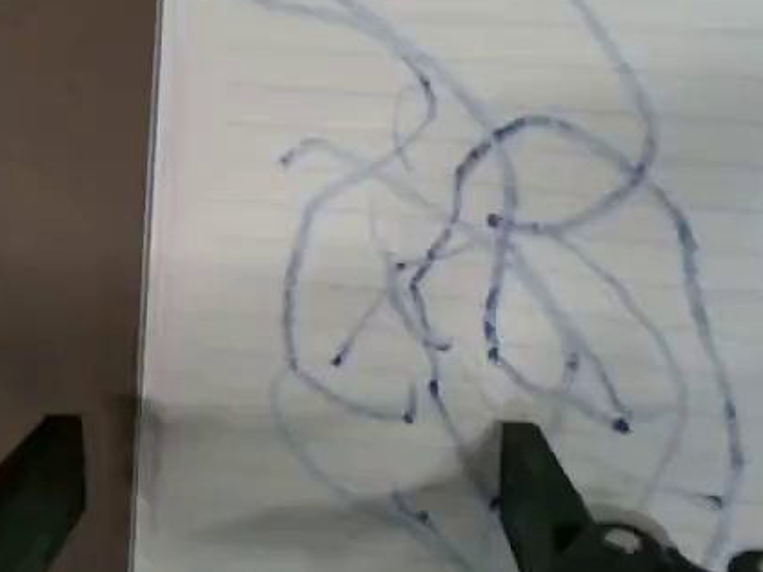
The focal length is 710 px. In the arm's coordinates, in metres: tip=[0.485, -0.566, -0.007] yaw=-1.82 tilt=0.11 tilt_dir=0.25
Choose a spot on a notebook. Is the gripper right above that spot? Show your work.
Notebook: pixel (529, 98)
Where the gripper would land: (295, 429)
Error right in the image ≈ 0.047 m
Error up in the image ≈ 0.071 m
Image right, in the arm's axes = (cos(yaw), sin(yaw)) = (cos(-1.82), sin(-1.82)) = (-0.247, -0.969)
Image up, in the arm's axes = (-sin(yaw), cos(yaw)) = (0.969, -0.247)
Move = error right × image right + error up × image up = 0.047 × (-0.247, -0.969) + 0.071 × (0.969, -0.247) = (0.057, -0.063) m
New position = tip + move = (0.485, -0.566) + (0.057, -0.063) = (0.542, -0.629) m
Distance to move = √(0.057² + (-0.063)²) = 0.085 m
Lined up (within 0.02 m)? 0.085 ≥ 0.02, so no
